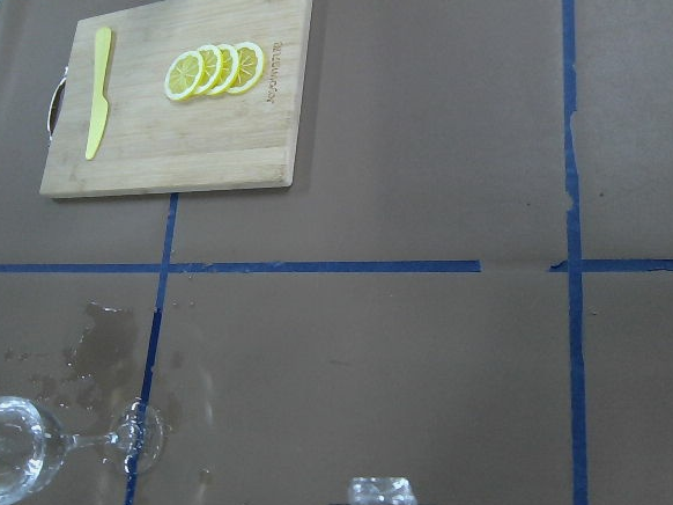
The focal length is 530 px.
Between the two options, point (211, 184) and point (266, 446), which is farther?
point (211, 184)

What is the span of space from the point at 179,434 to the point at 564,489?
1.104 ft

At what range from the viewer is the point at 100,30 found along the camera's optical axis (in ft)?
2.166

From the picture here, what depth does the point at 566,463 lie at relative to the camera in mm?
389

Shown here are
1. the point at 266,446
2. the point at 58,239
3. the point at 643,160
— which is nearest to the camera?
the point at 643,160

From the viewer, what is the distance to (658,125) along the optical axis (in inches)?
16.54

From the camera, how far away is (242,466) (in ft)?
1.569

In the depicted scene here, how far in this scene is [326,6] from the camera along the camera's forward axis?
568mm

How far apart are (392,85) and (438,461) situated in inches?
13.40

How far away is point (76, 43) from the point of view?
2.231ft

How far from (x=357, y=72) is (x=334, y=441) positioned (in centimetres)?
35.0

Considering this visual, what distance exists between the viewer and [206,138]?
56.3 cm

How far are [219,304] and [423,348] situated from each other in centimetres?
20.8

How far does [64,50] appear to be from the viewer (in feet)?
2.340

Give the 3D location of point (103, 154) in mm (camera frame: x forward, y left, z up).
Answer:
(614, 267, 112)

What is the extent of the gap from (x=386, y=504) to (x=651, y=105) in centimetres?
41.0

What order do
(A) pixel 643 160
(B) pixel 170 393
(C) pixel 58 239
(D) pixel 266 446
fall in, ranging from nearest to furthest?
(A) pixel 643 160, (D) pixel 266 446, (B) pixel 170 393, (C) pixel 58 239

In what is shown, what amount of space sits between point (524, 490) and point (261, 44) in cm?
48.3

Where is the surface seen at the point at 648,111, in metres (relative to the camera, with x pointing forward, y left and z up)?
(0.426, -0.249, 0.113)

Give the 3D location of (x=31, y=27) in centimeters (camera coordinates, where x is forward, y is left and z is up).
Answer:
(75.3, 43.1, 31.9)

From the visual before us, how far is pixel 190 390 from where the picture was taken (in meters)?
0.516

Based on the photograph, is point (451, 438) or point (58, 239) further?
point (58, 239)

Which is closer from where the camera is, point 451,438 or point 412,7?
point 451,438
